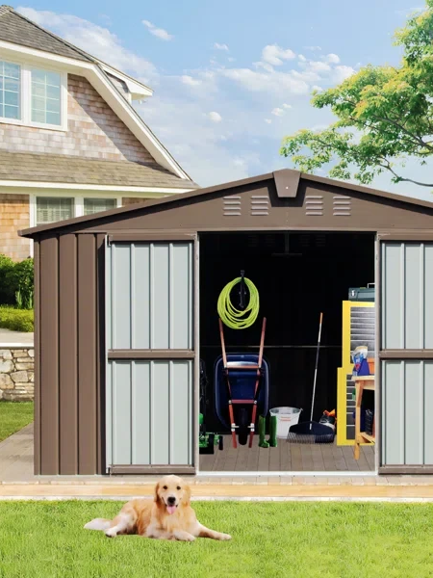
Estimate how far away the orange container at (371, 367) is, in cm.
854.7
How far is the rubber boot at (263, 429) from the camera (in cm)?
861.7
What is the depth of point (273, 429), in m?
8.648
